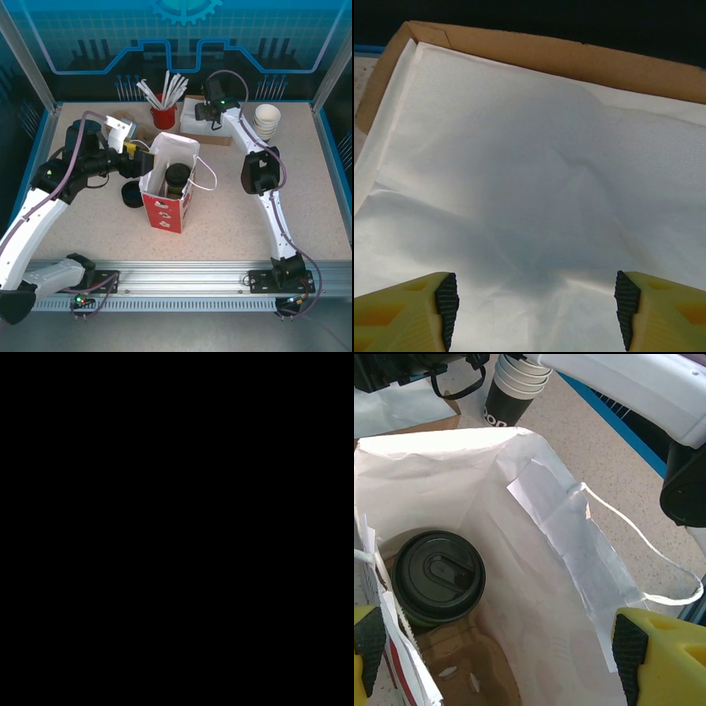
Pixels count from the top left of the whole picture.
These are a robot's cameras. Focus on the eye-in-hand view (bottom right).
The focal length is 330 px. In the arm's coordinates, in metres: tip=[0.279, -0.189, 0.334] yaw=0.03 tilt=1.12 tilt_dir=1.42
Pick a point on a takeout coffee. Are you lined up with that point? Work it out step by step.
Takeout coffee: at (437, 574)
Spot straight below the gripper: (391, 700)
Error right in the picture ≈ 0.013 m
Error up in the picture ≈ 0.092 m
Picture right, in the arm's axes = (cos(yaw), sin(yaw)) = (cos(0.03), sin(0.03)) = (1.000, 0.030)
Picture up, in the arm's axes = (-sin(yaw), cos(yaw)) = (-0.030, 1.000)
Move = error right × picture right + error up × picture up = 0.013 × (1.000, 0.030) + 0.092 × (-0.030, 1.000) = (0.010, 0.092) m
Goal = tip + move = (0.279, -0.189) + (0.010, 0.092) = (0.289, -0.097) m
Length of the move = √(0.010² + 0.092²) = 0.093 m
Lined up (within 0.02 m)? 0.093 ≥ 0.02, so no
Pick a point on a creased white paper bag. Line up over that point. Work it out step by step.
Creased white paper bag: at (474, 482)
Spot straight below the gripper: (391, 700)
Error right in the picture ≈ 0.028 m
Error up in the picture ≈ 0.156 m
Picture right, in the arm's axes = (cos(yaw), sin(yaw)) = (cos(0.03), sin(0.03)) = (1.000, 0.030)
Picture up, in the arm's axes = (-sin(yaw), cos(yaw)) = (-0.030, 1.000)
Move = error right × picture right + error up × picture up = 0.028 × (1.000, 0.030) + 0.156 × (-0.030, 1.000) = (0.023, 0.157) m
Goal = tip + move = (0.279, -0.189) + (0.023, 0.157) = (0.302, -0.032) m
Length of the move = √(0.023² + 0.157²) = 0.159 m
Lined up before the move (within 0.02 m)? 0.159 ≥ 0.02, so no
